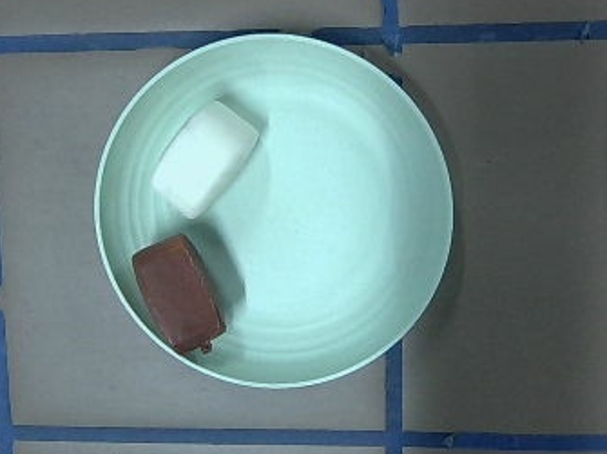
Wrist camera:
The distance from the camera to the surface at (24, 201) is 51.2 cm.
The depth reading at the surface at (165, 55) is 48.2 cm.
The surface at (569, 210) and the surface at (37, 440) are 36.1 cm apart.
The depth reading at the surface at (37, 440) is 55.1 cm.
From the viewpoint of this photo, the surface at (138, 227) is 49.7 cm away.
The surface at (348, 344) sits 49.8 cm from the camera.
